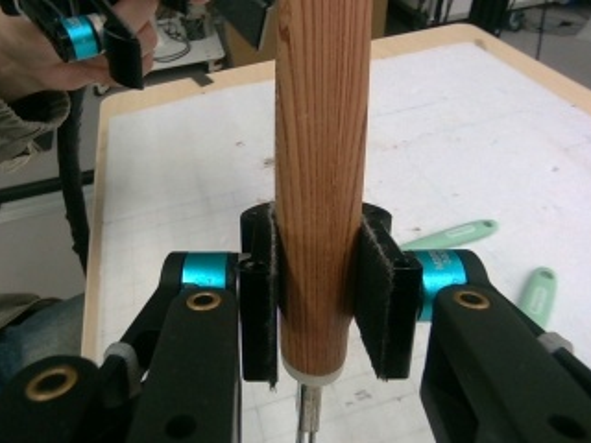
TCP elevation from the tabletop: 16 cm
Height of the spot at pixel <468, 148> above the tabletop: 0 cm
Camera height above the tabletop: 25 cm
